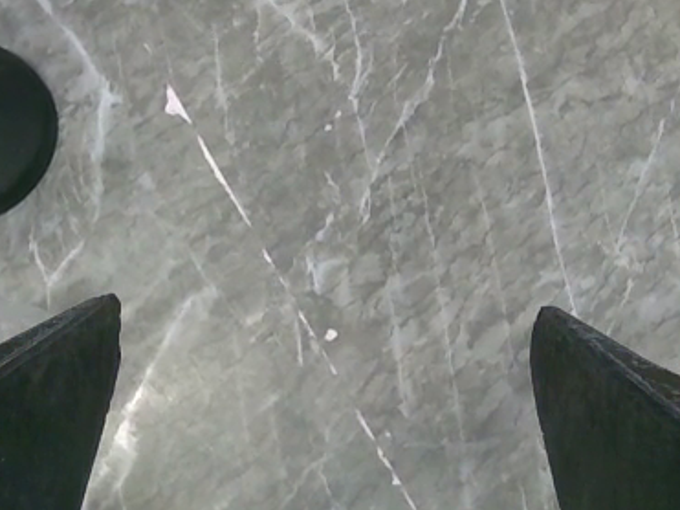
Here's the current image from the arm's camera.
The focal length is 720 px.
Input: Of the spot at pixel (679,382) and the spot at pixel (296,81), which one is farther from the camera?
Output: the spot at pixel (296,81)
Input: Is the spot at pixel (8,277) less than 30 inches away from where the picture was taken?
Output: yes
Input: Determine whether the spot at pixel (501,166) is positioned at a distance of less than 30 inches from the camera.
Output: yes
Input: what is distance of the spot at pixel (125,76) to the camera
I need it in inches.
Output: 17 inches
